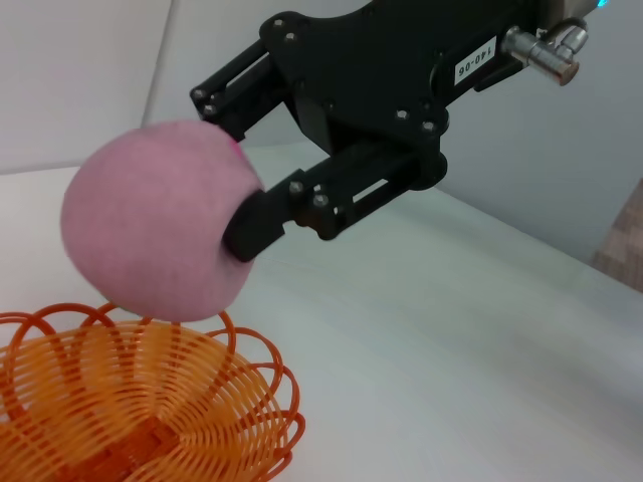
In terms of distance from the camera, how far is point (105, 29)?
459 millimetres

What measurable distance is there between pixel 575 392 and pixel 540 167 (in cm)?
40.3

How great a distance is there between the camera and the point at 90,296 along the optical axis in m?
0.356

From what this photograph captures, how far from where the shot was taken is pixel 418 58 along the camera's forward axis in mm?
197

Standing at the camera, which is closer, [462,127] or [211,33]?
[211,33]

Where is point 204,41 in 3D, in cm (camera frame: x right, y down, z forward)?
(-9.9, -18.3, 55.6)

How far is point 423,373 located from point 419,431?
6.2cm

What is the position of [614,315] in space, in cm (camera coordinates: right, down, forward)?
(31.2, 7.5, 64.5)

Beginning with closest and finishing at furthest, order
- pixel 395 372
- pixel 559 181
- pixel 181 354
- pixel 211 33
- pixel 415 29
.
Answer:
pixel 415 29
pixel 181 354
pixel 395 372
pixel 211 33
pixel 559 181

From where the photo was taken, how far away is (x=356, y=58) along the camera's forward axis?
0.657ft

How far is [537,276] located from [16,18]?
21.41 inches

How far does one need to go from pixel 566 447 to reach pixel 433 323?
0.423 feet

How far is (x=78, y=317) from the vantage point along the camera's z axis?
13.17 inches

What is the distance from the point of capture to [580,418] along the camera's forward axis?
43.2cm

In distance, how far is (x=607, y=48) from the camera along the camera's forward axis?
0.730m

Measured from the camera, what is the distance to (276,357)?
0.294m

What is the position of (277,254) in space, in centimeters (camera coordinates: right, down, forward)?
(-3.0, 0.8, 49.1)

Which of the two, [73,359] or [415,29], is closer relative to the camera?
[415,29]

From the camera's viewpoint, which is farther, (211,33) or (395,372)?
(211,33)

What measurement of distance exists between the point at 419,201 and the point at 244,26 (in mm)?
308

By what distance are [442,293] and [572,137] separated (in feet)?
1.175

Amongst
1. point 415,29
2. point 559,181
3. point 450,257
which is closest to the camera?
point 415,29

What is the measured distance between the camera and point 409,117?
0.189 m
